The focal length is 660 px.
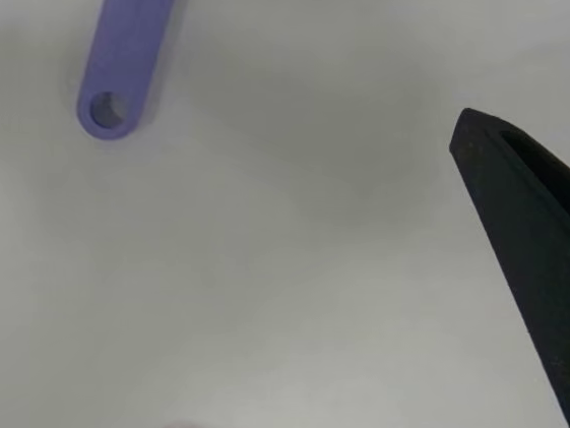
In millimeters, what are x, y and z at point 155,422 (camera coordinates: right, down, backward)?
(-39, 62, -197)

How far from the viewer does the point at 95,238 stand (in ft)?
0.609

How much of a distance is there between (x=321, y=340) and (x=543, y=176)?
0.104m

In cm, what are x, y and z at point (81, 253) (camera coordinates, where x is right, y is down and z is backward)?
(-5.9, 1.2, -18.6)

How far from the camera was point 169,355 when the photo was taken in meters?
0.194

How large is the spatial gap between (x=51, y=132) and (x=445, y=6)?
0.116m

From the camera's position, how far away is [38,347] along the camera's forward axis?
0.618 feet

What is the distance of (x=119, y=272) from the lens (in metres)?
0.188

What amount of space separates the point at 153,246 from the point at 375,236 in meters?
0.064

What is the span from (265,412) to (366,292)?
4.6cm

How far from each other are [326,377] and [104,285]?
71 mm

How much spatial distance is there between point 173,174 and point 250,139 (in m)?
0.024

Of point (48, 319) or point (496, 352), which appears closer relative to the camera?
point (48, 319)

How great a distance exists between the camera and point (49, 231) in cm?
18.3

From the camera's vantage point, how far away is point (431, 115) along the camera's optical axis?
0.637 feet

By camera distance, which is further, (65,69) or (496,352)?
(496,352)

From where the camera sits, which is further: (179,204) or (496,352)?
(496,352)

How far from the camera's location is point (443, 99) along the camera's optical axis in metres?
0.194

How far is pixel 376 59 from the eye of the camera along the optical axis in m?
0.189

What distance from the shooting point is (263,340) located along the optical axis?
7.79 inches

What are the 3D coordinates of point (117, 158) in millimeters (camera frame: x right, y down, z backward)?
(-48, -16, -183)
